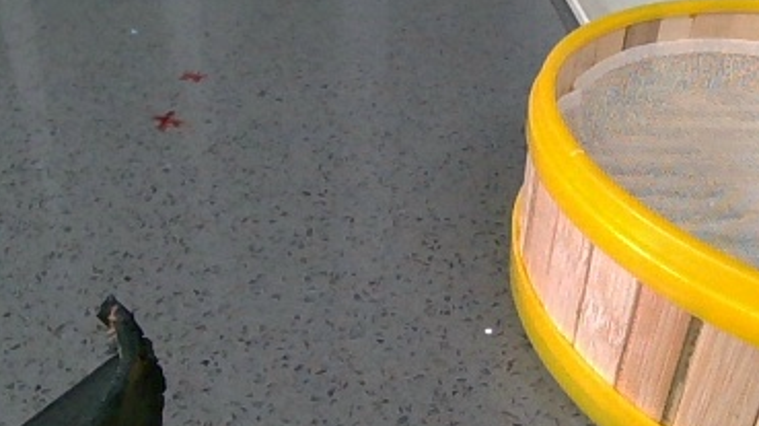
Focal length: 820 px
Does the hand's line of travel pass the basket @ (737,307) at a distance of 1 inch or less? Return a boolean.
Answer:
false
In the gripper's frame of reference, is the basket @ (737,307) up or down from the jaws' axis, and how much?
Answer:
down: 1.7 inches
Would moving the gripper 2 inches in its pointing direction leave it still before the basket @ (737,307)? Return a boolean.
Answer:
true
